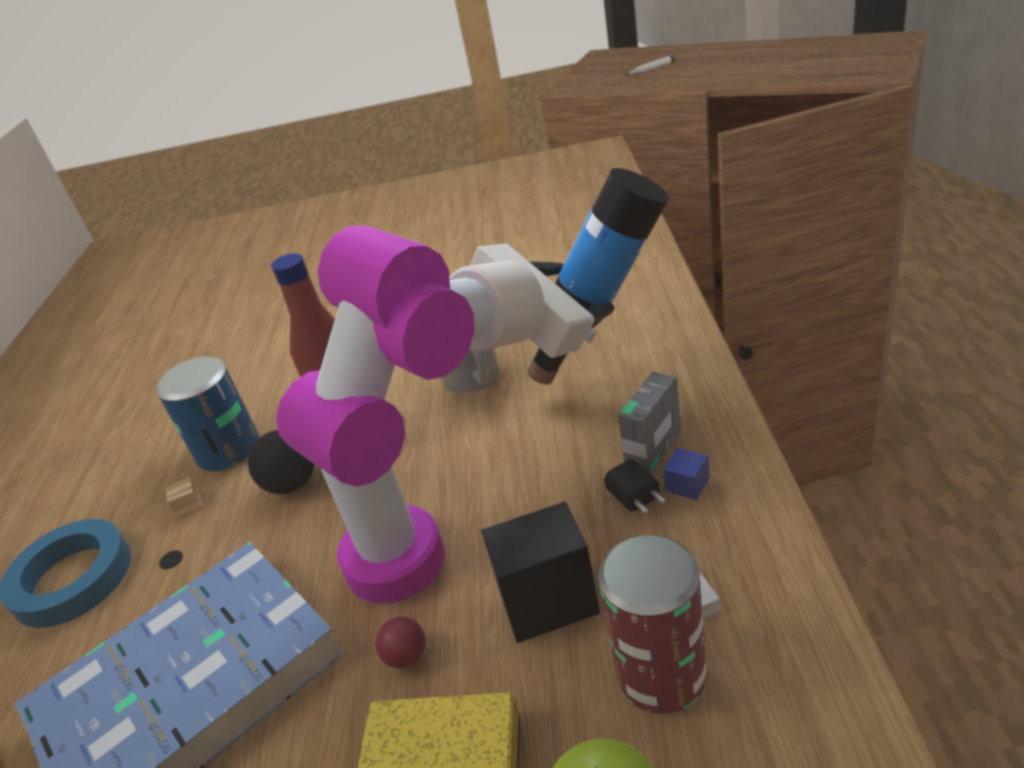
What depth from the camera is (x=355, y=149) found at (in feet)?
14.167

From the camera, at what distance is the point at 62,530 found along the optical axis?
2.717ft

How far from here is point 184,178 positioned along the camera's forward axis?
4.455 m

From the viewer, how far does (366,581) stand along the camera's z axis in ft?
2.257

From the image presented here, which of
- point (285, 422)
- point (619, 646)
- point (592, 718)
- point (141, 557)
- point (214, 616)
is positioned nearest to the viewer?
point (619, 646)

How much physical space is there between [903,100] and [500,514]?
3.589 feet

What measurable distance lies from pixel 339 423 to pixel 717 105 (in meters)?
1.519

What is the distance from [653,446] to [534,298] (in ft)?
0.617

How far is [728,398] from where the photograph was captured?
2.751ft

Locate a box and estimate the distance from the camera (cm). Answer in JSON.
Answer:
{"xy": [650, 421], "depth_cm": 74.2}

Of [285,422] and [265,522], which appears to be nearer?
[285,422]

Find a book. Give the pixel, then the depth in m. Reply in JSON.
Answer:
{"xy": [183, 674], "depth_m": 0.643}

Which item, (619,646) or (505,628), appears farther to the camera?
(505,628)

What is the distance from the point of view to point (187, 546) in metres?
0.810

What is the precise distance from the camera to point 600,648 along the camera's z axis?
632mm

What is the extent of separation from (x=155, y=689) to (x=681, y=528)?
450 millimetres

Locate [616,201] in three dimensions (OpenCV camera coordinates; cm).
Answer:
(9.4, -16.4, 73.0)

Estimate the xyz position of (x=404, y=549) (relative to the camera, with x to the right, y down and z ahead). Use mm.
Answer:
(-93, 143, 701)

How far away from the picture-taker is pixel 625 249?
751 millimetres
